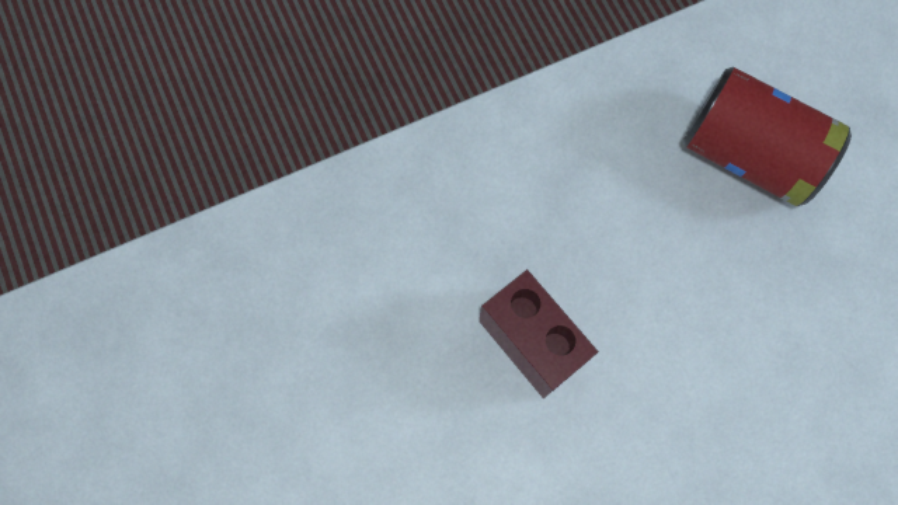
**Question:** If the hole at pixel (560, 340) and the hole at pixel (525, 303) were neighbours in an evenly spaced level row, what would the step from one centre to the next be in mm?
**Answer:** 37mm

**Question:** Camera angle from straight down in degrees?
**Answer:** 16 degrees

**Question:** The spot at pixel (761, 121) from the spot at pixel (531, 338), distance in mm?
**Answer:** 249mm

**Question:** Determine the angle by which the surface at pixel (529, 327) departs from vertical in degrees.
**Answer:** 90 degrees

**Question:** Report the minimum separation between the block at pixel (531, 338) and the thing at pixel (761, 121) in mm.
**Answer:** 178mm

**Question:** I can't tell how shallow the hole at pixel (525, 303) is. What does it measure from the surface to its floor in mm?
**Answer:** 30mm

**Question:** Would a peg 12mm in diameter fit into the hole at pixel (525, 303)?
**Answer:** yes

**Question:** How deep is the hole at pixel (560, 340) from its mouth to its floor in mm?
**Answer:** 34mm

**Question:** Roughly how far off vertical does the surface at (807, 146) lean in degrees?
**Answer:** 73 degrees

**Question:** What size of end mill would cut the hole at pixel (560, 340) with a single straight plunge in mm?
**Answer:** 22mm

